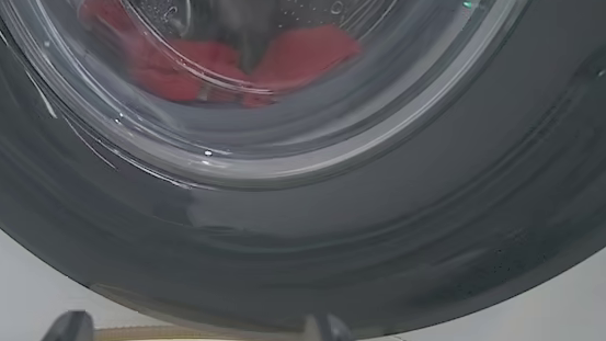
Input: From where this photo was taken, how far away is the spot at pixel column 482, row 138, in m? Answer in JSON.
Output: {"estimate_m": 0.364}
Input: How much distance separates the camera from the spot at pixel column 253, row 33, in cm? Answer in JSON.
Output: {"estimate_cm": 42.3}
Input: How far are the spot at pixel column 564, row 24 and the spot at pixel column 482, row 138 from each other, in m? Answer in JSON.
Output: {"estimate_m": 0.073}
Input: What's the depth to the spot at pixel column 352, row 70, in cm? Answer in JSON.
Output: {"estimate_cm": 40.2}
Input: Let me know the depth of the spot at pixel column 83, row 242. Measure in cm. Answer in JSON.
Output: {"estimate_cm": 34.4}
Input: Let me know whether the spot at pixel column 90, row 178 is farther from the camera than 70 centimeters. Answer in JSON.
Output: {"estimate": false}
